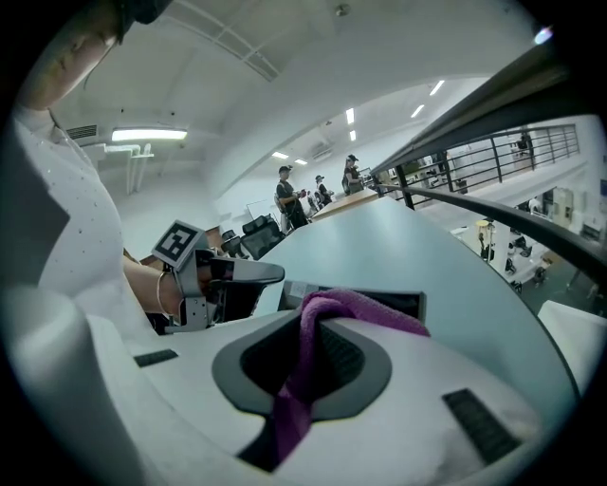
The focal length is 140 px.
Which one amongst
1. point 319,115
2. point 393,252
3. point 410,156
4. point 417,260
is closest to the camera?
point 417,260

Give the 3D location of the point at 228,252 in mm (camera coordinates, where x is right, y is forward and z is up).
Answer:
(-1824, 3130, -303)

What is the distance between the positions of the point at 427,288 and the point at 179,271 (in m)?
0.329

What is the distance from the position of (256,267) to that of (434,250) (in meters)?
0.327

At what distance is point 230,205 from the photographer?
4142 millimetres

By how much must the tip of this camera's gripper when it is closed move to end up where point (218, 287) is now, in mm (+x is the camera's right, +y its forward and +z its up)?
(-114, 70, -12)

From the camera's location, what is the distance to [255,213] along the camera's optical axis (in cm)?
487.3

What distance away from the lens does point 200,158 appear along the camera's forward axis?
122.60 inches

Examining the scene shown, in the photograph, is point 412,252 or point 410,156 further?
point 410,156

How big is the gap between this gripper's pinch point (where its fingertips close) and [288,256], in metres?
0.495

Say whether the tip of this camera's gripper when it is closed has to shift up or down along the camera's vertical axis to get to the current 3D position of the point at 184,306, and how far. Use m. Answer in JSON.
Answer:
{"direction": "down", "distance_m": 0.032}

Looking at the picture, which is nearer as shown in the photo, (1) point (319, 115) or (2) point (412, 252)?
(2) point (412, 252)

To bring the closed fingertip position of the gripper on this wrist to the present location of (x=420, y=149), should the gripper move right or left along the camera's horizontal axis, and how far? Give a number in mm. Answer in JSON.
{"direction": "right", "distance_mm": 431}

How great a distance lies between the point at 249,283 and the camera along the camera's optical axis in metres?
0.185

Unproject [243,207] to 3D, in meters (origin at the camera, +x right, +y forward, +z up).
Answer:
(-2.081, 4.511, 1.097)

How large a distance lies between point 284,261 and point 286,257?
1.23 inches

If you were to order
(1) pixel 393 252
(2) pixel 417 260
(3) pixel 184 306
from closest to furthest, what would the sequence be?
(3) pixel 184 306
(2) pixel 417 260
(1) pixel 393 252

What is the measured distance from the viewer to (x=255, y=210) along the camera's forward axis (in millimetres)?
4905

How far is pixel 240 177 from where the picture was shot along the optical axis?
10.396 ft

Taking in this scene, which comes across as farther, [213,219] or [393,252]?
[213,219]

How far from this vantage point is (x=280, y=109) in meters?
2.128

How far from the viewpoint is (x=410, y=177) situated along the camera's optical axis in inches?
82.83

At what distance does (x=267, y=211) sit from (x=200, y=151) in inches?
120.46

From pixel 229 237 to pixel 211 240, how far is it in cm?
79.1

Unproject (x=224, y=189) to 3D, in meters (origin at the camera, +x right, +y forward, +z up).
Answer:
(-2.127, 3.348, 1.332)

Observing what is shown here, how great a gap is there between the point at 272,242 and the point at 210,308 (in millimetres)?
1694

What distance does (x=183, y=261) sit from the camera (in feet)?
0.445
